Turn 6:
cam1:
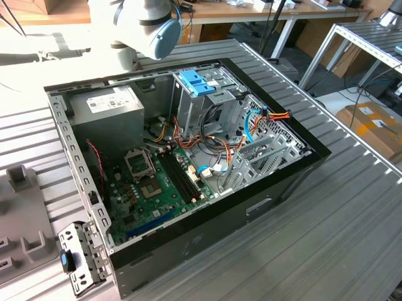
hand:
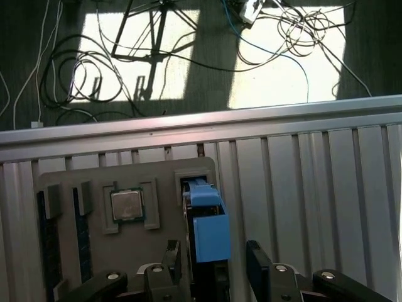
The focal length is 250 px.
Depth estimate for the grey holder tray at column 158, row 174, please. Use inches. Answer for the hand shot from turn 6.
roughly 11.6 inches
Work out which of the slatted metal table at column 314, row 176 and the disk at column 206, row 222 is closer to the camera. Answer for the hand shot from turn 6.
the disk
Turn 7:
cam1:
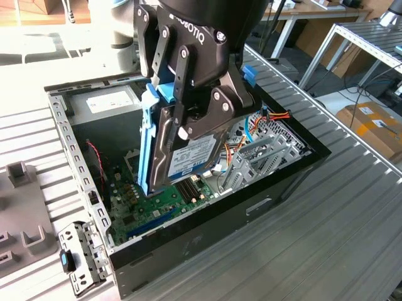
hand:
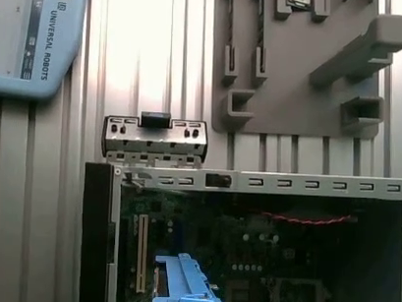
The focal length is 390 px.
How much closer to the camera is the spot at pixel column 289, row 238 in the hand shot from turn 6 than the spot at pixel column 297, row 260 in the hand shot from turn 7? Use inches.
5.5 inches
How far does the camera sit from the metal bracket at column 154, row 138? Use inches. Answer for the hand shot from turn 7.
roughly 13.1 inches
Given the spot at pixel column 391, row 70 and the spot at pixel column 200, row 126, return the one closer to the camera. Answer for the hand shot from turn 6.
the spot at pixel column 200, row 126
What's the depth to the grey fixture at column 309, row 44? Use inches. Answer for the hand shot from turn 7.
roughly 19.9 inches
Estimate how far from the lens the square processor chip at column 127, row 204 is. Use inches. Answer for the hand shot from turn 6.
roughly 11.0 inches
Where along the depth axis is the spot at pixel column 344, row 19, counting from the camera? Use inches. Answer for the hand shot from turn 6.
roughly 46.6 inches
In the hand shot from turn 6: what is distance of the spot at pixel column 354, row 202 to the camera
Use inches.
roughly 12.4 inches
